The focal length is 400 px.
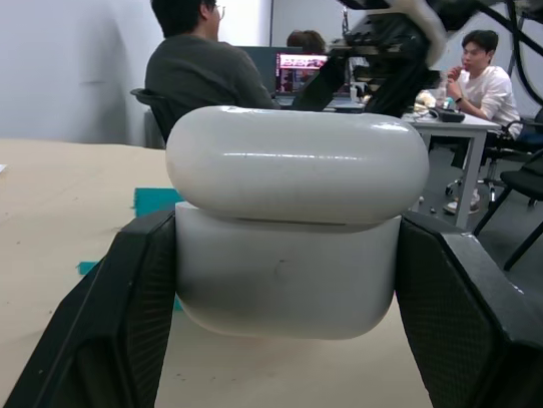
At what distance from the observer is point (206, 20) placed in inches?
41.78

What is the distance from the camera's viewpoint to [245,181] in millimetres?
77

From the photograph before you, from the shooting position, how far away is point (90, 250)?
311 mm

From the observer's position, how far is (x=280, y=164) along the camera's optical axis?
7.7 cm

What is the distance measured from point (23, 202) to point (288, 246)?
0.411 m

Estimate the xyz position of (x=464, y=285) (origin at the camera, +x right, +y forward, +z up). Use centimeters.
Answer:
(3.2, 6.6, -1.3)

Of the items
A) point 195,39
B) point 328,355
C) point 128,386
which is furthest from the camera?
point 195,39

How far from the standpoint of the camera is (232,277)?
8.5 cm

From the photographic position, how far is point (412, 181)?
7.9 cm

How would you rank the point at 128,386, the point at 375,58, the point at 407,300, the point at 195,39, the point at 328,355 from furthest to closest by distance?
the point at 195,39 → the point at 375,58 → the point at 328,355 → the point at 407,300 → the point at 128,386

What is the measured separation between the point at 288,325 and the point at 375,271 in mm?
22

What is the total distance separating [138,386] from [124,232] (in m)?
0.029

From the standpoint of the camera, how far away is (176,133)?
8.2cm

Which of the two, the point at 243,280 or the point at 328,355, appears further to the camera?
the point at 328,355

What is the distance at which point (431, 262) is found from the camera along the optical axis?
0.077 meters

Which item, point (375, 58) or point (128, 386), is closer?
point (128, 386)

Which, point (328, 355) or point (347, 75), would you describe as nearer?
point (328, 355)

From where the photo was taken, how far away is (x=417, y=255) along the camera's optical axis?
0.273ft

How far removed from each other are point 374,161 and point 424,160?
12 mm

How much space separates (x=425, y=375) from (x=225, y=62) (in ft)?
3.383

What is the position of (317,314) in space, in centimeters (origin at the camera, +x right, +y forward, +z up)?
(1.0, 8.7, -2.4)

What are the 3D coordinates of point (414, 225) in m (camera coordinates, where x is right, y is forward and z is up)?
(0.031, 0.086, -0.004)

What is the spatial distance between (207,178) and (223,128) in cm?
1.1
